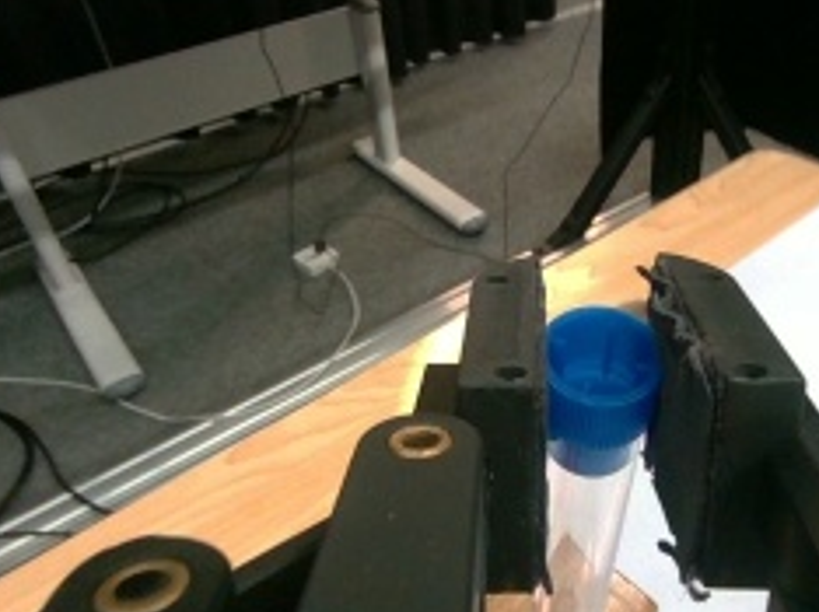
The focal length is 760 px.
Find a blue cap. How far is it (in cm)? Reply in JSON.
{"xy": [600, 340], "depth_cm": 9.3}
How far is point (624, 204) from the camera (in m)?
1.683
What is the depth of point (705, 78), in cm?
148.5
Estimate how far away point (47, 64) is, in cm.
160.3
